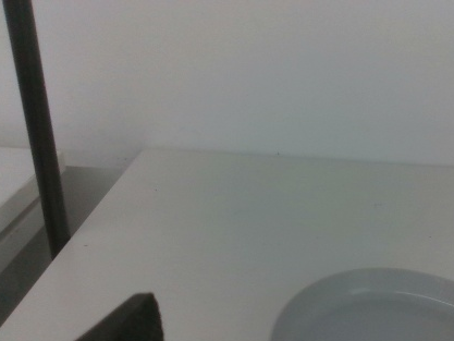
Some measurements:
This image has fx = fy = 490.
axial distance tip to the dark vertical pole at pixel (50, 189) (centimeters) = 29.4
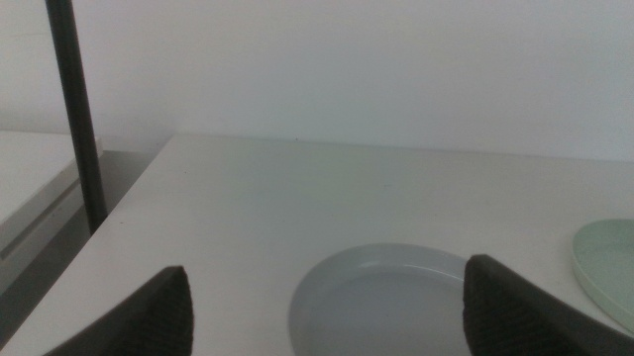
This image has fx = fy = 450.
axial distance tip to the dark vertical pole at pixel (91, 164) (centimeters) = 29.5
